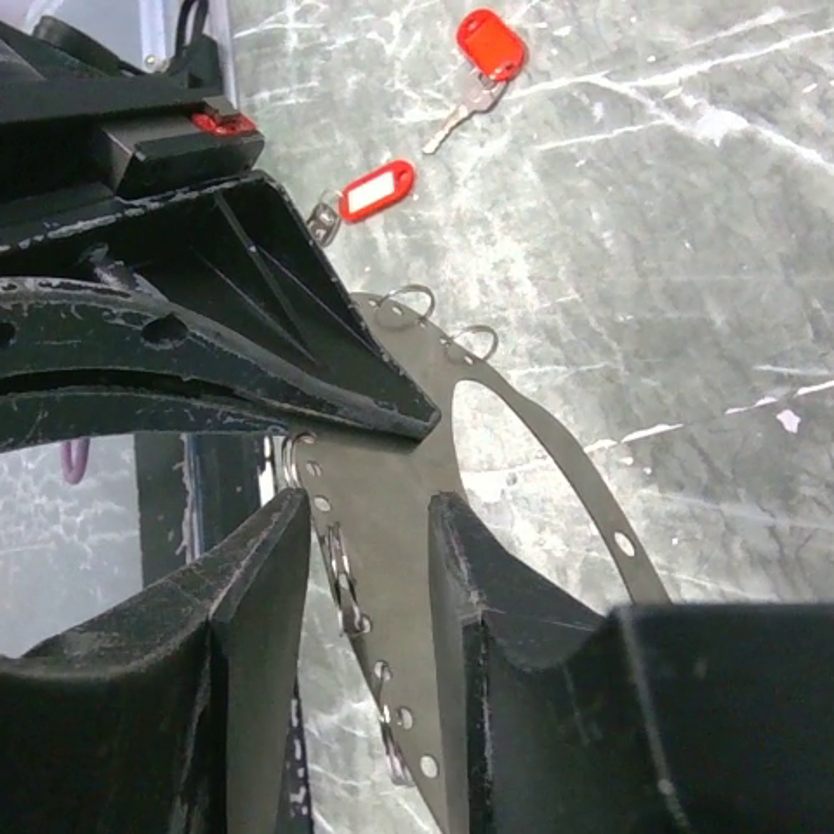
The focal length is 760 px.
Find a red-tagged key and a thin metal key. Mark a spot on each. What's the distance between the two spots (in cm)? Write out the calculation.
Red-tagged key: pixel (381, 186), depth: about 39.7 cm
Thin metal key: pixel (483, 94), depth: about 36.9 cm
Offset in the image plane: about 6.3 cm
Depth offset = 39.7 - 36.9 = 2.8 cm
Distance = sqrt(offset in the image plane^2 + depth offset^2) = sqrt(6.3^2 + 2.8^2) = 6.9 cm
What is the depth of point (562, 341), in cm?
32.7
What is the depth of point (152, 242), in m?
0.164
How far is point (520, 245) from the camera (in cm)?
34.6
